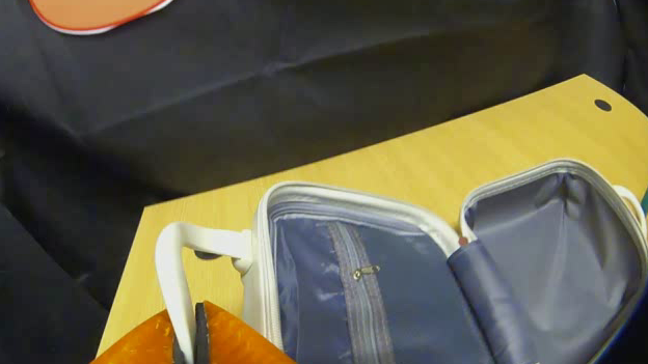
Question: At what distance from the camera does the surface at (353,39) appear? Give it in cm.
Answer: 42.3

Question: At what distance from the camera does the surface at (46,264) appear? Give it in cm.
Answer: 42.7

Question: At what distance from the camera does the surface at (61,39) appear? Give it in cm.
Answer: 31.2

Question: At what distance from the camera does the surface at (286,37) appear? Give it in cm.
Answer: 40.2

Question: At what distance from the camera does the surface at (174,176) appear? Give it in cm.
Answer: 47.5

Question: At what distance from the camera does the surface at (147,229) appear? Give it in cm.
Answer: 43.9

